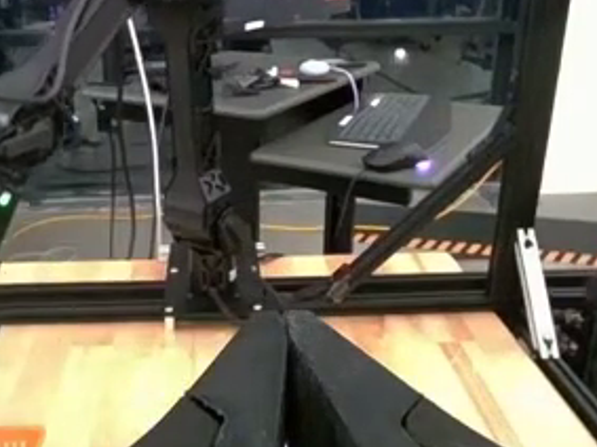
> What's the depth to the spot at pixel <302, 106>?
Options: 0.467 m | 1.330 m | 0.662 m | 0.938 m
1.330 m
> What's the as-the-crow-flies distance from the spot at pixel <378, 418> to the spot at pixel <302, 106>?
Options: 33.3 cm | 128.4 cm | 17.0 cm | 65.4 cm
128.4 cm
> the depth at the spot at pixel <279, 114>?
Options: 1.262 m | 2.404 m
1.262 m
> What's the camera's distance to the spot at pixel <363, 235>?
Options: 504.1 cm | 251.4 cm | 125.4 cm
125.4 cm
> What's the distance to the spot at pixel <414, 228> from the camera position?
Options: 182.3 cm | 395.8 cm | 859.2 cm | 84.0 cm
84.0 cm
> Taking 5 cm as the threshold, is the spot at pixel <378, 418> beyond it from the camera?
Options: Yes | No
Yes
